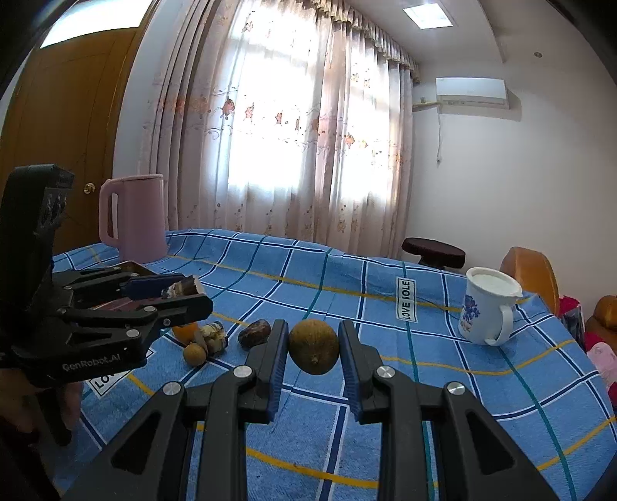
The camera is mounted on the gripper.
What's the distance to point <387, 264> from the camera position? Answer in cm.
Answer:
43.6 cm
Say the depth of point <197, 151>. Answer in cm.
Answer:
98.3 cm
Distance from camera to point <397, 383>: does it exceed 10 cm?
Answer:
No
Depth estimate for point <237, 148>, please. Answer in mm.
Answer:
1121 mm
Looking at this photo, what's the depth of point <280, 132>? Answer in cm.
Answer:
126.3 cm
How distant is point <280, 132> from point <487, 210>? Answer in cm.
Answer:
197.5 cm
